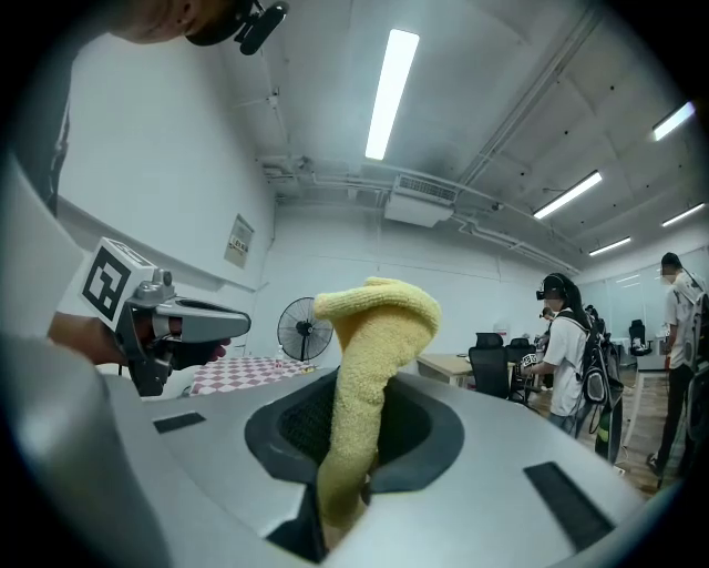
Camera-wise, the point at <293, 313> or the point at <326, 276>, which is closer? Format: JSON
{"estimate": "point at <293, 313>"}
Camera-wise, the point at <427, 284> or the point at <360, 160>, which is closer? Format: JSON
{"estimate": "point at <360, 160>"}
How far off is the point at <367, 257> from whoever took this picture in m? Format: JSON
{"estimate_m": 2.59}
